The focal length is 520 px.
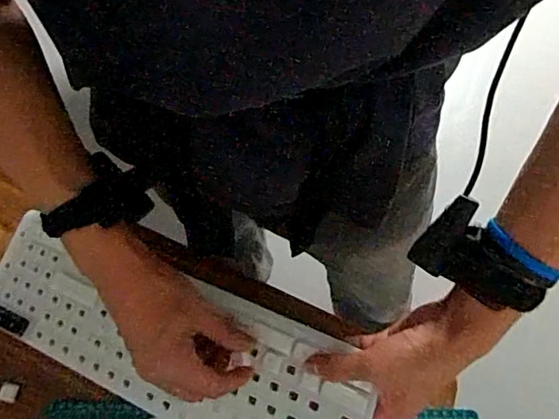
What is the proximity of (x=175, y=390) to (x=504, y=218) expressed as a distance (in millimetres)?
298

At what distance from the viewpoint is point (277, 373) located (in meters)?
0.48

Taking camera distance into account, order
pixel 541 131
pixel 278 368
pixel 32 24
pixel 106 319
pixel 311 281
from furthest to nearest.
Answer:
pixel 311 281
pixel 106 319
pixel 278 368
pixel 541 131
pixel 32 24

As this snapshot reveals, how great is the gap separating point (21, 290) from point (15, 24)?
332 millimetres

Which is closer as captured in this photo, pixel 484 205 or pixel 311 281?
pixel 484 205

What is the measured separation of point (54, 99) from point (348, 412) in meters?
0.35

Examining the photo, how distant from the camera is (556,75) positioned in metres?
0.38

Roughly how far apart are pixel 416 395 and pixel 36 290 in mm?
404

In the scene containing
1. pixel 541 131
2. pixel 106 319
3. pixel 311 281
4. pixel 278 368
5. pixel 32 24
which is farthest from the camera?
pixel 311 281

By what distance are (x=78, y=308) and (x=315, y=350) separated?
259 mm

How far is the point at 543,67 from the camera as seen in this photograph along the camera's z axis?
1.283 ft

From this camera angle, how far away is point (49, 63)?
38.0cm

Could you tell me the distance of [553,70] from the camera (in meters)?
0.38

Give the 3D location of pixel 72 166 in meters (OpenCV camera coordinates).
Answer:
(-0.169, -0.036, 0.411)

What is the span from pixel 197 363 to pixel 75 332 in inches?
7.07

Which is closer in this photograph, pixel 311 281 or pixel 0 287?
pixel 0 287

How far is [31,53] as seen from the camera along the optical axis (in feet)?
1.20

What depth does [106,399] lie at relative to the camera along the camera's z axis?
565mm

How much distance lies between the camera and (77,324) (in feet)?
1.81

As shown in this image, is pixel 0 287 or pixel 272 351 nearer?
pixel 272 351

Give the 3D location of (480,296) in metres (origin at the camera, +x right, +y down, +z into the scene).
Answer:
(0.153, 0.065, 0.417)

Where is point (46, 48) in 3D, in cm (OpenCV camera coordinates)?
(-17.8, -12.3, 37.4)

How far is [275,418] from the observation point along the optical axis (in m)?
0.48
